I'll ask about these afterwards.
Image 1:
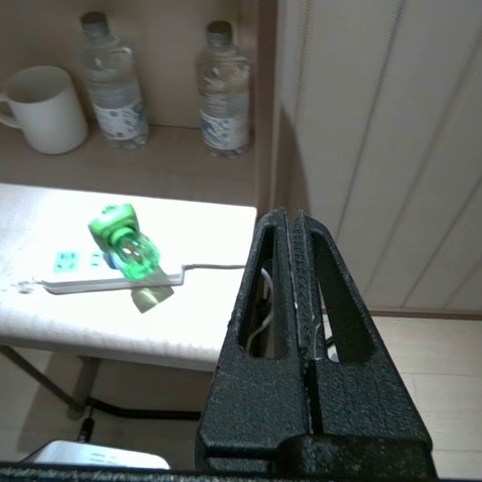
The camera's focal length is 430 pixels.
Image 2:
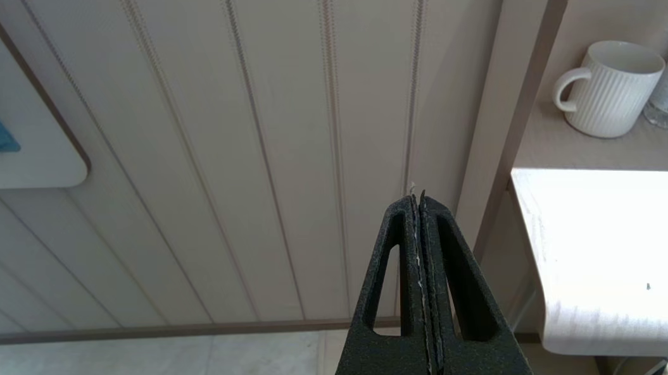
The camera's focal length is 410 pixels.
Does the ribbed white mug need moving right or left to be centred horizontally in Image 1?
right
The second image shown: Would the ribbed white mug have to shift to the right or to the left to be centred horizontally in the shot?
left
